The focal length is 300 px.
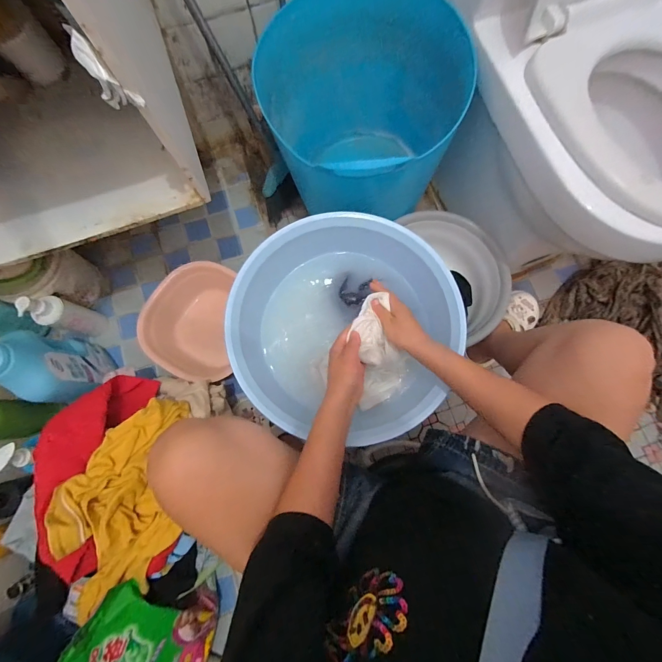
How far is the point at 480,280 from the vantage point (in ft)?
2.655

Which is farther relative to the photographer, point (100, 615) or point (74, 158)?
point (74, 158)

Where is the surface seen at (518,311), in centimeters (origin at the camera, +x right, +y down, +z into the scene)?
(47.3, -5.0, 76.0)

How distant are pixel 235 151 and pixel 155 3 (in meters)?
0.363

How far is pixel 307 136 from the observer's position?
0.804m

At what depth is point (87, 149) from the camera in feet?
1.849

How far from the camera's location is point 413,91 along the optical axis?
730mm

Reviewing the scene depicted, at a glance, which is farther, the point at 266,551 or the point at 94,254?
the point at 94,254

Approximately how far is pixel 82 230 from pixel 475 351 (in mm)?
851

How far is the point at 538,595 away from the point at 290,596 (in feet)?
0.811

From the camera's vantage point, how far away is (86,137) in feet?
1.860

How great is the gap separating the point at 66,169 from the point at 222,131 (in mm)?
478

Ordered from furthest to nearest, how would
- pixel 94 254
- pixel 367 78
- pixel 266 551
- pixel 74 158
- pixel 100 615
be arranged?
pixel 94 254, pixel 367 78, pixel 74 158, pixel 100 615, pixel 266 551

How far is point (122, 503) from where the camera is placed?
49.1cm

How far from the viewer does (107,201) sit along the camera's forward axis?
0.549m

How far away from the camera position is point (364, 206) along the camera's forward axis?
2.440 feet

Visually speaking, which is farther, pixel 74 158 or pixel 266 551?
pixel 74 158

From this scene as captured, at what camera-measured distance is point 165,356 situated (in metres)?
0.754

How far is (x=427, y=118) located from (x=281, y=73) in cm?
36.7

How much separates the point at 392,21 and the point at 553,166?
485 millimetres

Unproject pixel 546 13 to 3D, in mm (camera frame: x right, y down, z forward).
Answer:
(346, -509, 485)

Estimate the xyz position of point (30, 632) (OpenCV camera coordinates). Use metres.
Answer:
(-0.525, 0.527, 0.528)

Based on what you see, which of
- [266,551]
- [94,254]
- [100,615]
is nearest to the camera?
[266,551]
